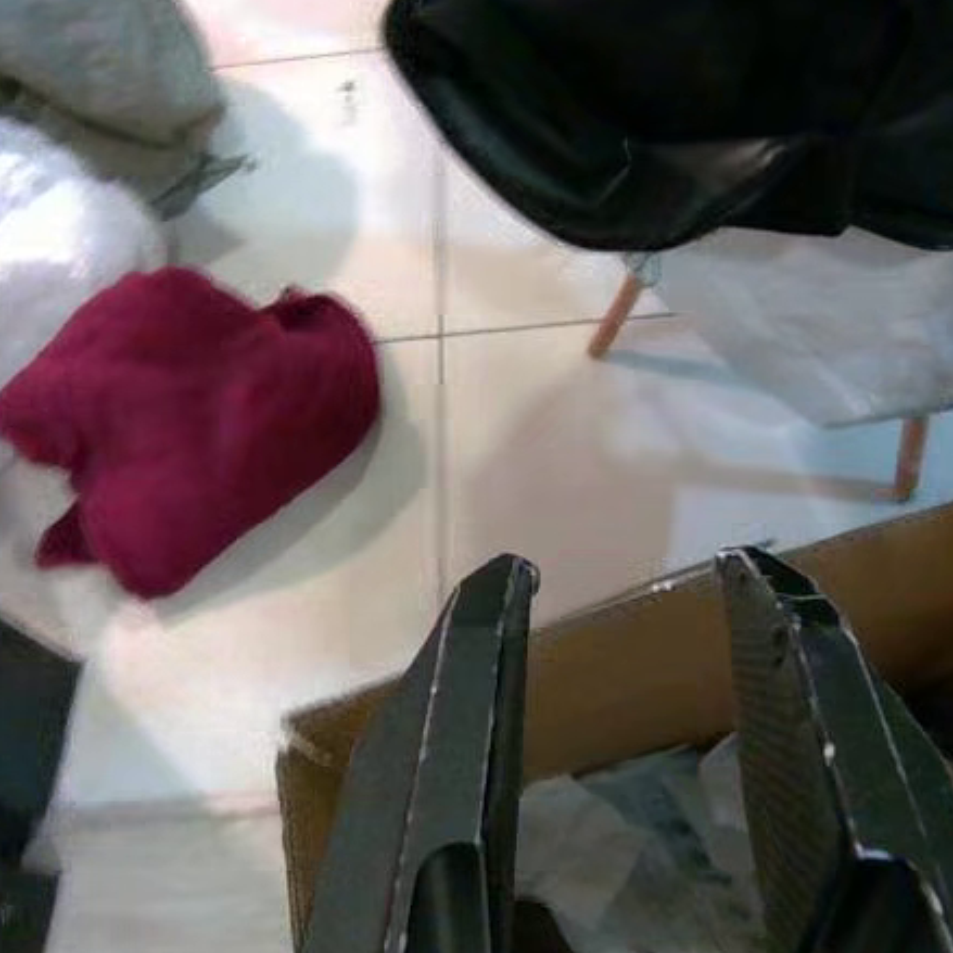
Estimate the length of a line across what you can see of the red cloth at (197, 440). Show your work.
Physical span ≈ 25.5 cm
Opposite edges: (89, 300), (259, 520)
Span in the image = √((259 − 89)² + (520 − 300)²) = 278 px
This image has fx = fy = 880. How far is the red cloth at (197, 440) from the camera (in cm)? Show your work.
Distance from the camera = focal length × physical span ÷ span in the image = 880 × 25.5 ÷ 278 = 80.7 cm
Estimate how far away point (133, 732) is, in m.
0.815
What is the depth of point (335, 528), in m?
0.916
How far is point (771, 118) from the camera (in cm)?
47.2
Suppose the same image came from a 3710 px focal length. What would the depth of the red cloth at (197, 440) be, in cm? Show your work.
Distance from the camera = focal length × physical span ÷ span in the image = 3710 × 25.5 ÷ 278 = 340.3 cm
